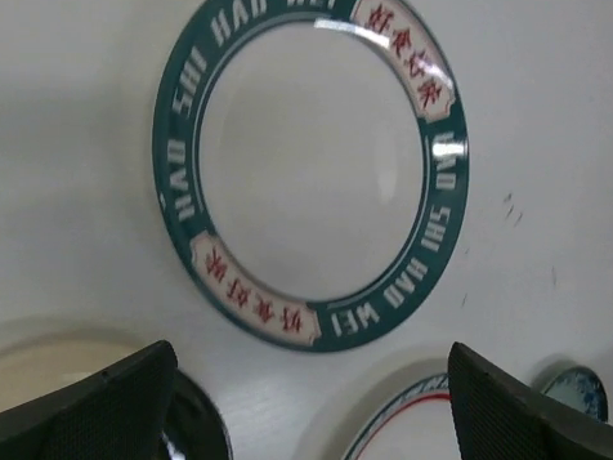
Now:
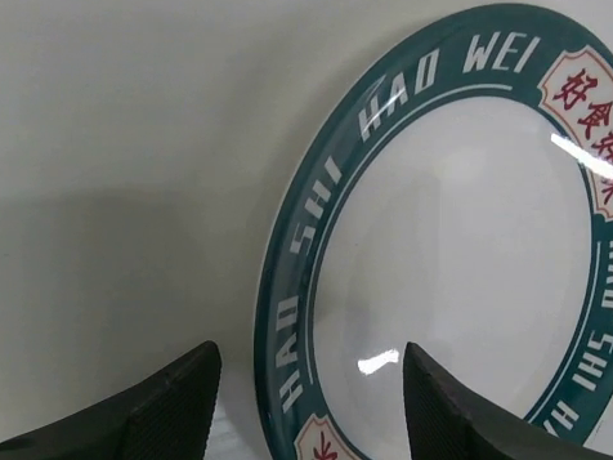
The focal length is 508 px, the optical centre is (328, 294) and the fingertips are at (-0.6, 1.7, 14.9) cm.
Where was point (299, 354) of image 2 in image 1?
[189, 186]
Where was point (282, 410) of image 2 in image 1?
[178, 217]
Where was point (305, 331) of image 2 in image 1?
[193, 173]
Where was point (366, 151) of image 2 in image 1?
[223, 52]
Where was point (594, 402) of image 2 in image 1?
[438, 259]
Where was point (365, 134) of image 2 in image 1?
[219, 40]
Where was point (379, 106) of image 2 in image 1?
[226, 20]
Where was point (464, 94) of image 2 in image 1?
[293, 21]
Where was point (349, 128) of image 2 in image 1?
[205, 31]
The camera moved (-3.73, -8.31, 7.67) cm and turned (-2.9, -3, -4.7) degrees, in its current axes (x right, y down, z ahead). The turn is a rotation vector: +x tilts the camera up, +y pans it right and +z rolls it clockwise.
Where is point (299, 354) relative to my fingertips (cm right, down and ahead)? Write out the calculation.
Same point in image 1: (189, 186)
Lens distortion: small
Corrected for the turn = (189, 186) rotated by (2.9, 3, 4.7) degrees = (226, 150)
Disparity in y = 150 − 354 = -204 px
Pixels from centre = 150 − 294 = -144 px
Depth = (focal length × move down − pixels from centre × move ahead) ÷ disparity = (508 × (-8.31) − (-144) × 7.67) ÷ (-204) = (-4221.48 − (-1104.48)) ÷ (-204) = -3117 ÷ (-204) = 15.3 cm
Right of the camera = (x − centre x) × depth ÷ focal length = (299 − 328) × 15.3 ÷ 508 = -0.9 cm
Down from the camera = (y − centre y) × depth ÷ focal length = (354 − 294) × 15.3 ÷ 508 = 1.8 cm
Offset = (right, down, depth) − fingertips = (-0.9, 1.8, 15.3) − (-0.6, 1.7, 14.9) = (-0.3, 0.1, 0.4) cm
Between the fingers? yes
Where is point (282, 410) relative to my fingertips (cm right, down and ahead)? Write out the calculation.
Same point in image 1: (178, 217)
Lens distortion: small
Corrected for the turn = (178, 217) rotated by (2.9, 3, 4.7) degrees = (213, 181)
Disparity in y = 181 − 410 = -229 px
Pixels from centre = 181 − 294 = -113 px
Depth = (focal length × move down − pixels from centre × move ahead) ÷ disparity = (508 × (-8.31) − (-113) × 7.67) ÷ (-229) = (-4221.48 − (-866.71)) ÷ (-229) = -3354.77 ÷ (-229) = 14.6 cm
Right of the camera = (x − centre x) × depth ÷ focal length = (282 − 328) × 14.6 ÷ 508 = -1.3 cm
Down from the camera = (y − centre y) × depth ÷ focal length = (410 − 294) × 14.6 ÷ 508 = 3.3 cm
Offset = (right, down, depth) − fingertips = (-1.3, 3.3, 14.6) − (-0.6, 1.7, 14.9) = (-0.7, 1.6, -0.3) cm
Between the fingers? yes
